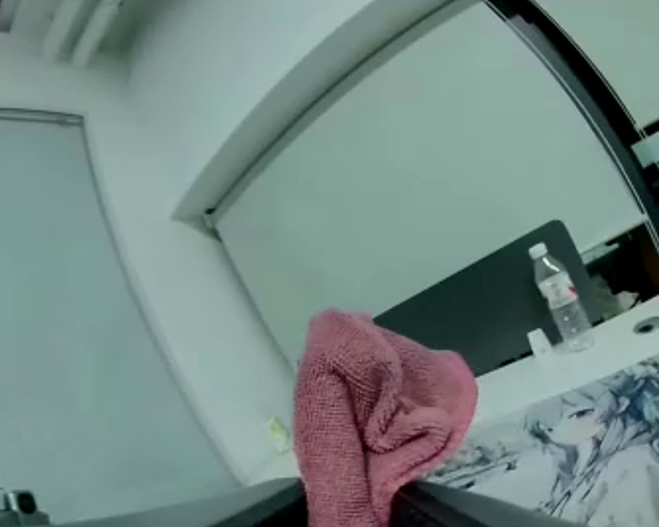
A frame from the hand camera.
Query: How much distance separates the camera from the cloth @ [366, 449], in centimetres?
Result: About 9 centimetres.
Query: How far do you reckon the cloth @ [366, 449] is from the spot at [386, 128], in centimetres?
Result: They're about 97 centimetres apart.
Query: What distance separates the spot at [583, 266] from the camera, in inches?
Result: About 20 inches from the camera.
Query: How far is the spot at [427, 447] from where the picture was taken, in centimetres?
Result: Depth: 8 centimetres.
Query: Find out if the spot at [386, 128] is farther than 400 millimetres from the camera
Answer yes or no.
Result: yes
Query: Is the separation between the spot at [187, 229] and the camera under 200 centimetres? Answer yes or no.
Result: yes
